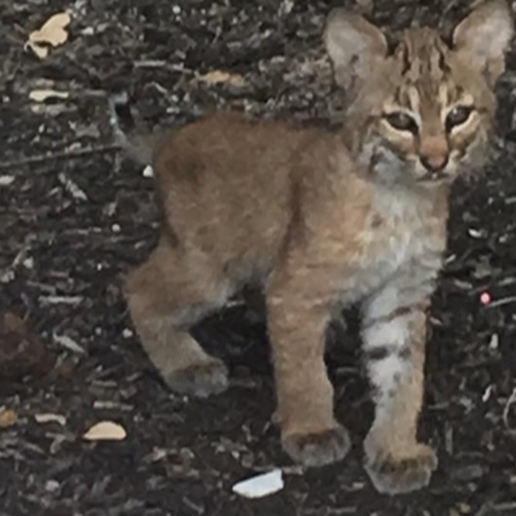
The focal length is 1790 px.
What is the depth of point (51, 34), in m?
4.473
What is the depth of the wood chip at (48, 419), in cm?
329.5
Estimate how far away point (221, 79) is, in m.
4.340
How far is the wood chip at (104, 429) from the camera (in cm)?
326.6
